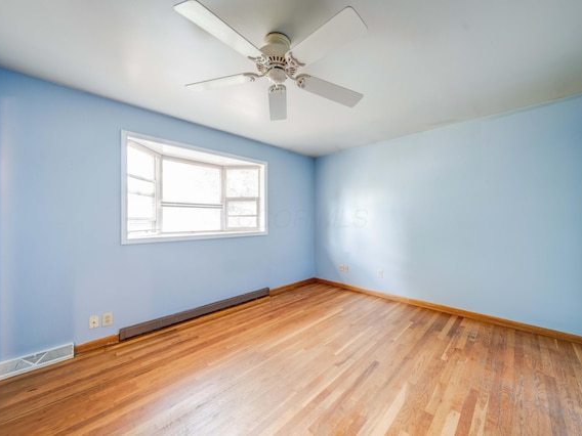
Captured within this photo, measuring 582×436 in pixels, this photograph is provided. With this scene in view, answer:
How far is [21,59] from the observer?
6.17 ft

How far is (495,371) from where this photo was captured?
71.4 inches

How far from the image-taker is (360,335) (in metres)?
2.46

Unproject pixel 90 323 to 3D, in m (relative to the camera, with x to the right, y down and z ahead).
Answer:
(-1.90, 1.01, 2.34)

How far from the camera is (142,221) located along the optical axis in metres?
2.93

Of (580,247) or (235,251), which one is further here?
(235,251)

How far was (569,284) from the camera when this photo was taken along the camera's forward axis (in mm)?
2205

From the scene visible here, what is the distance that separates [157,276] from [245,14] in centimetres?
263

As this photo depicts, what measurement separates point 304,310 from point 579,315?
2829 millimetres

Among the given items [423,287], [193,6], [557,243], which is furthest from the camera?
[423,287]

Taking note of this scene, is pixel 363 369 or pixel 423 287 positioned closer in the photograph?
pixel 363 369

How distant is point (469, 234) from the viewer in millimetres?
2802

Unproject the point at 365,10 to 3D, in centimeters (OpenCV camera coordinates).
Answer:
(43, -120, 133)

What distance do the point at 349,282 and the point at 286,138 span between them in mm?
2636

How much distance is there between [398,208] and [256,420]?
9.92 feet

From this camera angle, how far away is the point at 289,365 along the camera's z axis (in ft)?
6.51

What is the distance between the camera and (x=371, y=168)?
3.76 metres

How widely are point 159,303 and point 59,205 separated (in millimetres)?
1343

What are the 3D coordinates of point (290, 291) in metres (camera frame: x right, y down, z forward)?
(0.01, 1.26, 4.05)

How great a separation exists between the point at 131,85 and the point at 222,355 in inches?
102

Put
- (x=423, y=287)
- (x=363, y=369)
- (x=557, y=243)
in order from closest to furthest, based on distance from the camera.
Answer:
(x=363, y=369) → (x=557, y=243) → (x=423, y=287)

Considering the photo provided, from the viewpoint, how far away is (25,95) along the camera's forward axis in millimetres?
2084
